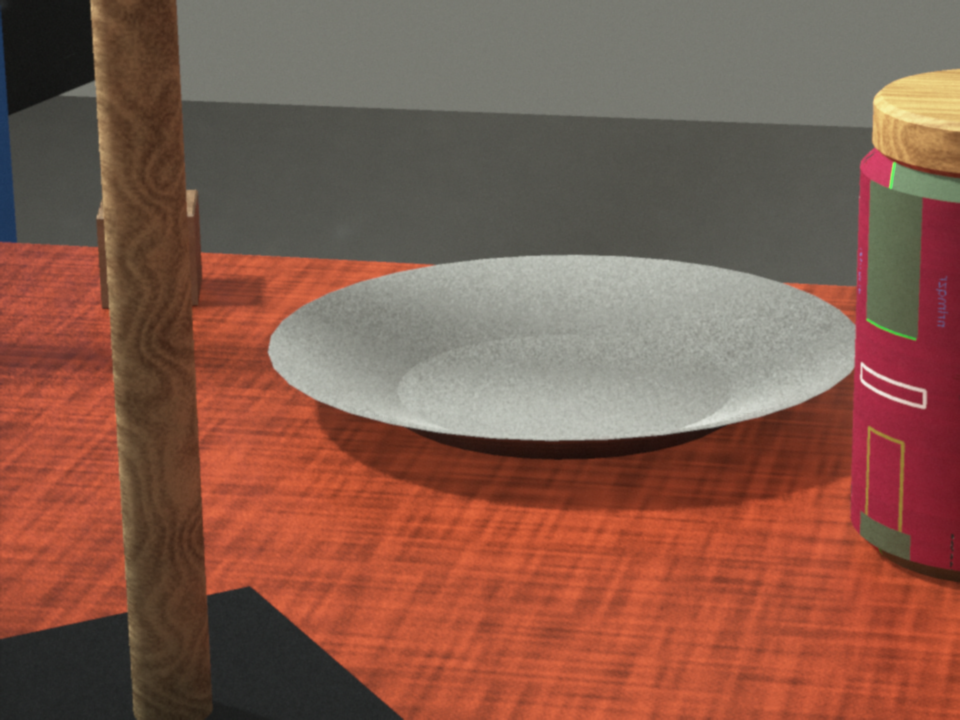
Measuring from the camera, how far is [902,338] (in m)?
0.743

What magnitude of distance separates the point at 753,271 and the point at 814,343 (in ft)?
11.093

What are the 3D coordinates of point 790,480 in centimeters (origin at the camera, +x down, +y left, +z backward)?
(3.6, -9.3, -83.4)

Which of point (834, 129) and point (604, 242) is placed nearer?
point (604, 242)

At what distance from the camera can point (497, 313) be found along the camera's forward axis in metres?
0.965

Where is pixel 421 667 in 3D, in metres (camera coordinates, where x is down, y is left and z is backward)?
(0.078, 0.015, -0.713)

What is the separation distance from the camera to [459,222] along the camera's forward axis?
4.561 m

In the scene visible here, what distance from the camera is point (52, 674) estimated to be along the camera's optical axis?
677 mm

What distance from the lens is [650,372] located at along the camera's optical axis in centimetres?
91.9

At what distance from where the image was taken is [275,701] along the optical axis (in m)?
0.660

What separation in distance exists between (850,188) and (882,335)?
4019 mm

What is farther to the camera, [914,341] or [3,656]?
[914,341]

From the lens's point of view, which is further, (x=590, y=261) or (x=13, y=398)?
(x=590, y=261)

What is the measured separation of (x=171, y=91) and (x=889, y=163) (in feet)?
0.733

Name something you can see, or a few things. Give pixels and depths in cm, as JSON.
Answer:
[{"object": "plate", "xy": [564, 352], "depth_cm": 94.0}]

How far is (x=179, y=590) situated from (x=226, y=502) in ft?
0.614

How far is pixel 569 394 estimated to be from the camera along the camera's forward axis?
0.899 meters

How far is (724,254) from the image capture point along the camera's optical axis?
14.310 ft
